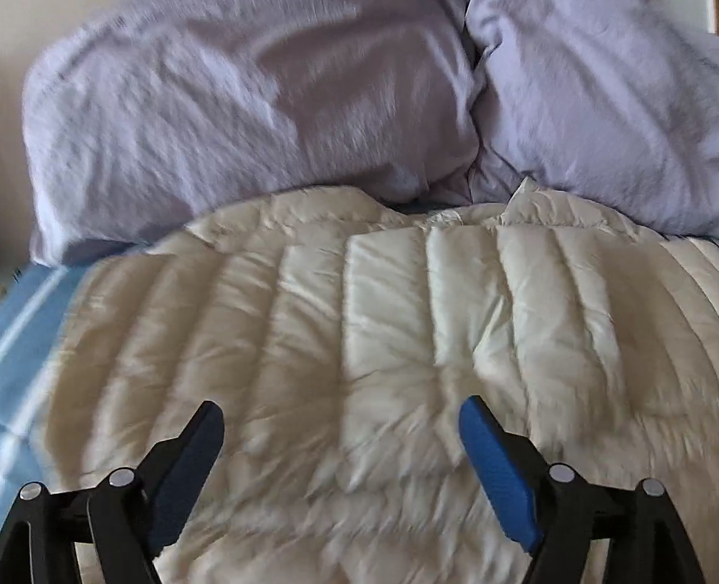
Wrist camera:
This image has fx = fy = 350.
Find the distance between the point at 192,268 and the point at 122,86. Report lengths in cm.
23.0 centimetres or so.
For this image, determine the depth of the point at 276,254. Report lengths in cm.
The point at 276,254 sits about 24.1 centimetres away.
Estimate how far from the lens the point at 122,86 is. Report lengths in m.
Approximately 0.253 metres.
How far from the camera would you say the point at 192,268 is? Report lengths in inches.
Somewhere near 8.8 inches.
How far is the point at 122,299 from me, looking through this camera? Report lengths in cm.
Close to 19.2 centimetres.
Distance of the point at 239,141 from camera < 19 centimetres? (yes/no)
no
